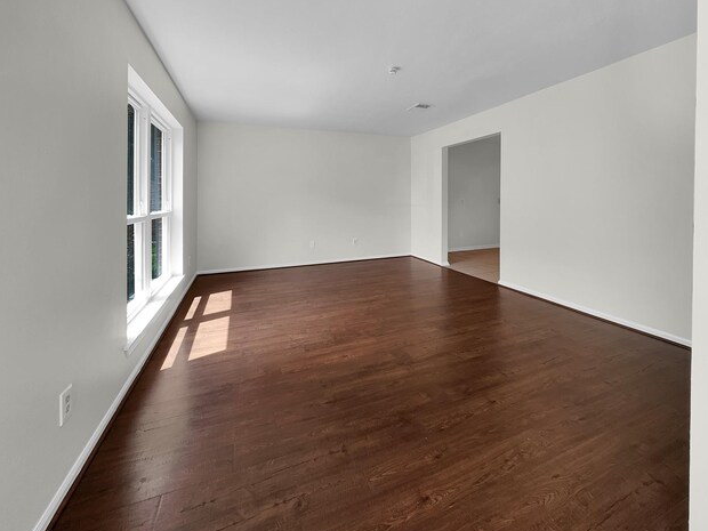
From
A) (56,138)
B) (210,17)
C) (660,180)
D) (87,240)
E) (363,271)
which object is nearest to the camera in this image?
(56,138)

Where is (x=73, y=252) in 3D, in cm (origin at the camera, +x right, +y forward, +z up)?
(-122, 148, 5)

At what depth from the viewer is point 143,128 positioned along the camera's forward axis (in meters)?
3.02

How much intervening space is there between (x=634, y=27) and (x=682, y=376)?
8.52ft

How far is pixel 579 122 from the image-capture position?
357 centimetres

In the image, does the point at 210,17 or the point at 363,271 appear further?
the point at 363,271

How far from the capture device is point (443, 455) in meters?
1.60

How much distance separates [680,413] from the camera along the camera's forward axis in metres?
1.88

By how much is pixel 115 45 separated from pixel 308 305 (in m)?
2.82

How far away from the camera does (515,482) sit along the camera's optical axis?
1.44m

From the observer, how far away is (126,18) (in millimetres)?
2239

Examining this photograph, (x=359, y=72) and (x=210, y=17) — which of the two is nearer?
(x=210, y=17)

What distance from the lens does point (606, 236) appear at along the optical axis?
3.39m

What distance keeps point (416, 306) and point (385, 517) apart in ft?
8.96

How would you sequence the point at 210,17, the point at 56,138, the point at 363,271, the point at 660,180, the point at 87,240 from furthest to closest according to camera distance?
the point at 363,271
the point at 660,180
the point at 210,17
the point at 87,240
the point at 56,138

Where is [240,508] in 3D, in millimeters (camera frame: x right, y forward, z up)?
(-441, 1323, -943)

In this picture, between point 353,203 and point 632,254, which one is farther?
point 353,203

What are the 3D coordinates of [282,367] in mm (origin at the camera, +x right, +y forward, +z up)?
(-525, 2502, -747)

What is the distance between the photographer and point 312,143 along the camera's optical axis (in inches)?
247

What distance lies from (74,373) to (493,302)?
152 inches

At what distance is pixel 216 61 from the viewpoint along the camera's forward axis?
3209mm

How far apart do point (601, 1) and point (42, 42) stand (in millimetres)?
3150

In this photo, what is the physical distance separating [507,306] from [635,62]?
2.57m
